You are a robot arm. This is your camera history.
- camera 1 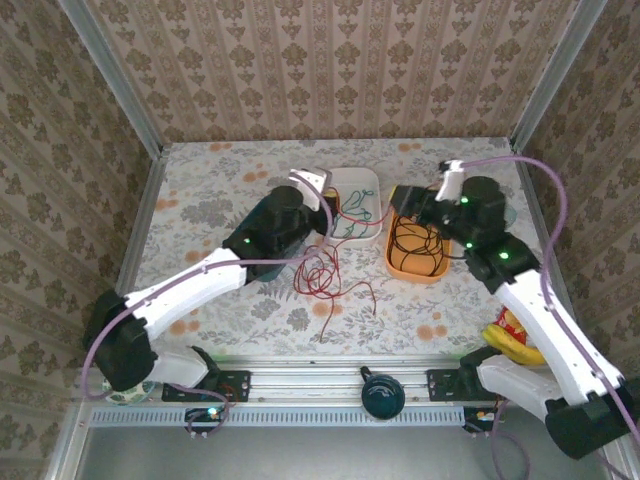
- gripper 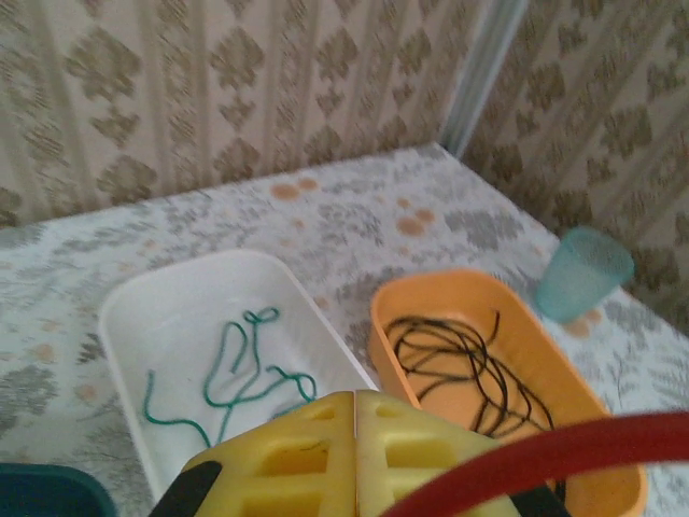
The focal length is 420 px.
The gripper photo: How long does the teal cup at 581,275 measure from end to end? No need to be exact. I'd put the teal cup at 581,275 at 11 cm.
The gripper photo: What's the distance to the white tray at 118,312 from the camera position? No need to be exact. 34 cm or so.
